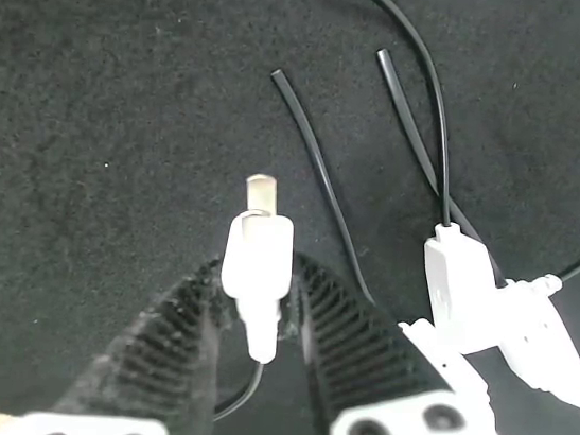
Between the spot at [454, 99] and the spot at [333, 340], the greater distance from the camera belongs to the spot at [454, 99].
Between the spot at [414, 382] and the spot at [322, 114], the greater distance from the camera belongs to the spot at [322, 114].
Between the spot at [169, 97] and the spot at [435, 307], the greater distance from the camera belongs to the spot at [435, 307].
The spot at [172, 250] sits 203mm from the camera.
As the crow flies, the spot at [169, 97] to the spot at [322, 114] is 62mm.
